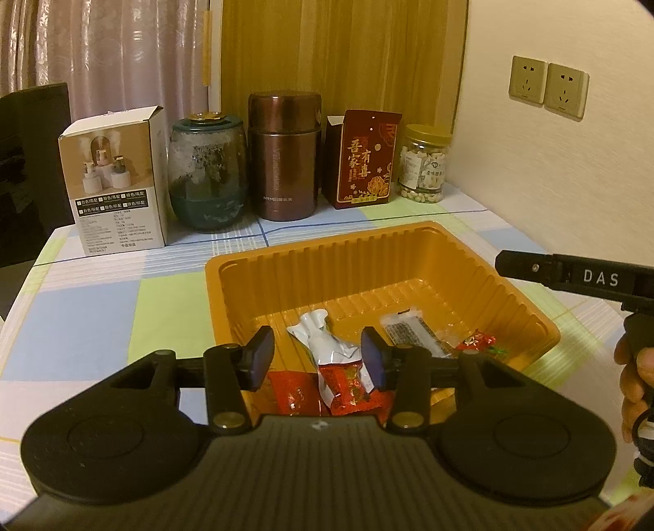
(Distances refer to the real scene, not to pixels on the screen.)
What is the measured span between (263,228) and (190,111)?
36.63 inches

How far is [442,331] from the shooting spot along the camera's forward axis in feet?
0.950

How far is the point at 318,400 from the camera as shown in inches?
7.95

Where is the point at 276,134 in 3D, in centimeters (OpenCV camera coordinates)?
(-5.9, -17.2, 40.2)

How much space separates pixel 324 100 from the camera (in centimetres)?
48.5

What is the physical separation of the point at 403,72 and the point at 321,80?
173 millimetres

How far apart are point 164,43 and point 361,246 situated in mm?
1176

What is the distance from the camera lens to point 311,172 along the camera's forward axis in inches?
18.08

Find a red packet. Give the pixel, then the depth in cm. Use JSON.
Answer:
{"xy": [290, 392], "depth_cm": 20.3}

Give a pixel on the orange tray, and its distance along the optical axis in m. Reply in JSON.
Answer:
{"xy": [450, 245], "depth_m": 0.325}

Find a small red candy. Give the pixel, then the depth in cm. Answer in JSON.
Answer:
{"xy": [476, 341], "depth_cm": 24.6}

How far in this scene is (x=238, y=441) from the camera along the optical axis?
0.174 ft

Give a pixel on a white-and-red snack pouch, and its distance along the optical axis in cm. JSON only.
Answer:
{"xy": [327, 355], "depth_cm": 23.1}

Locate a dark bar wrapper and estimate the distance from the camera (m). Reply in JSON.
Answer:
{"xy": [413, 335], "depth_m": 0.261}

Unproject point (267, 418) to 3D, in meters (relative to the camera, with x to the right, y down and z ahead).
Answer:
(-0.011, 0.036, 0.061)

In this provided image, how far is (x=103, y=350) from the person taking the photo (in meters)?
0.238

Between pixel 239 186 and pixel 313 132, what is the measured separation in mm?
134

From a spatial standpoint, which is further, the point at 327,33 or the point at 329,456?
the point at 327,33

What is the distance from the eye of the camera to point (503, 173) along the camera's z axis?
20.39 inches

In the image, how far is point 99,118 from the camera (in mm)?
301

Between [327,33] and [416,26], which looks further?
[416,26]
